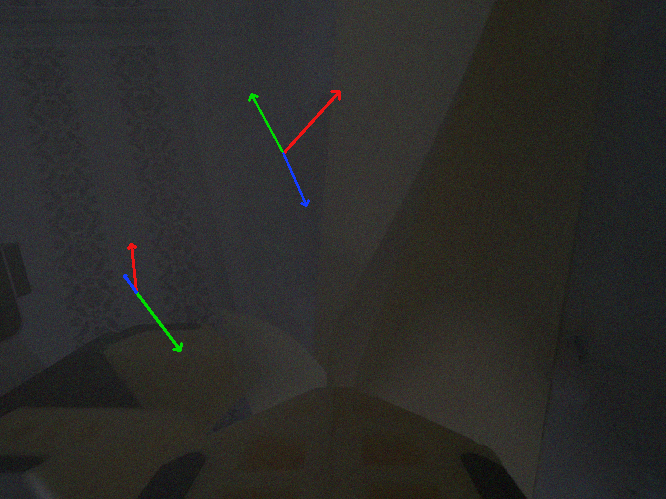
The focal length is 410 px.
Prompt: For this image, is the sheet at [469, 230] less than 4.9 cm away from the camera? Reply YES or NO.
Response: NO

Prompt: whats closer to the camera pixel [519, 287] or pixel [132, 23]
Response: pixel [519, 287]

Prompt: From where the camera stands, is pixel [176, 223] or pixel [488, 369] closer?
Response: pixel [488, 369]

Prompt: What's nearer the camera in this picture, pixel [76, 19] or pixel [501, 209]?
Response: pixel [501, 209]

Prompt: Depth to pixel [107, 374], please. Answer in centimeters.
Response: roughly 16.4 cm

